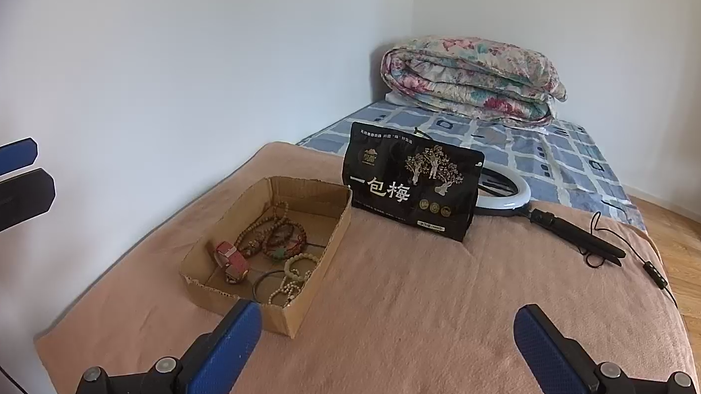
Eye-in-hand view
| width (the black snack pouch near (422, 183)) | 5.7 inches |
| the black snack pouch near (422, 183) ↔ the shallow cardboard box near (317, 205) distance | 7.2 inches |
